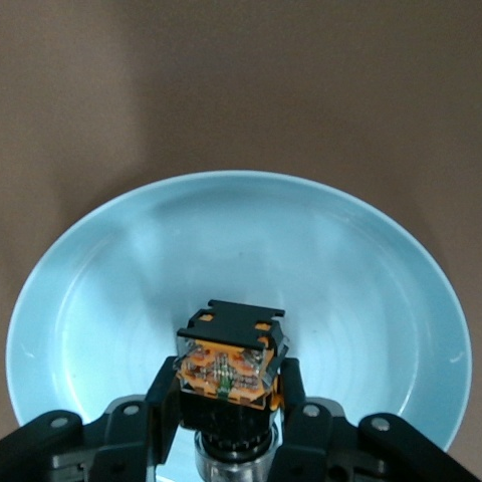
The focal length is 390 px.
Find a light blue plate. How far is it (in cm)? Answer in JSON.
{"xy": [376, 325], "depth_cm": 16.0}
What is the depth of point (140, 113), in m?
0.139
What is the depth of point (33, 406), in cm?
16.3
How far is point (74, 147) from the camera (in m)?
0.143
